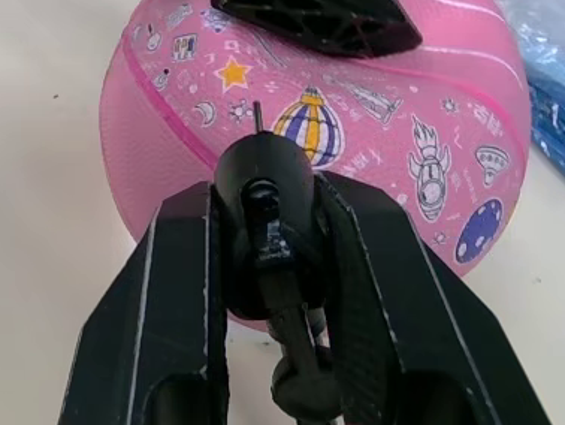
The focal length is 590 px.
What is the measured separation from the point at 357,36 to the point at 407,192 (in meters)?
0.051

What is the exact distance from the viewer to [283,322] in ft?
0.301

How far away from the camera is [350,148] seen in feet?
0.562

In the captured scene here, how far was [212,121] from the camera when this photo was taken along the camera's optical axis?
0.173m

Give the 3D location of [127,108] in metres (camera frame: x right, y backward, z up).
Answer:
(-0.052, -0.192, 0.035)

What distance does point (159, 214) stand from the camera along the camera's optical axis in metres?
0.083

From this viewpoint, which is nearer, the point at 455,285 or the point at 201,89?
the point at 455,285

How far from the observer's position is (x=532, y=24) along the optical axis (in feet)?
1.792

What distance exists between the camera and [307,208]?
0.088m

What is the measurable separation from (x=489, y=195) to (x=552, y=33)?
429mm

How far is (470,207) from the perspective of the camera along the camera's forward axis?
19.1cm

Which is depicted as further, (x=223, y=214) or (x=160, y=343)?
(x=223, y=214)

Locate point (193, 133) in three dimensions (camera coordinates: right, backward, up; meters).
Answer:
(-0.027, -0.174, 0.024)

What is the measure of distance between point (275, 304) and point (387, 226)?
0.019 m

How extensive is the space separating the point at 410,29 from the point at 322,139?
51mm

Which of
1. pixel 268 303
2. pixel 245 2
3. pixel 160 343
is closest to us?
pixel 160 343

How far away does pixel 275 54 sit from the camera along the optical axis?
0.182m

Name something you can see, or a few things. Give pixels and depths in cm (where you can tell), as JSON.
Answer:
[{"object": "ball", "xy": [326, 111], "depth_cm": 17.4}, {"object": "needle", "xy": [257, 114]}]
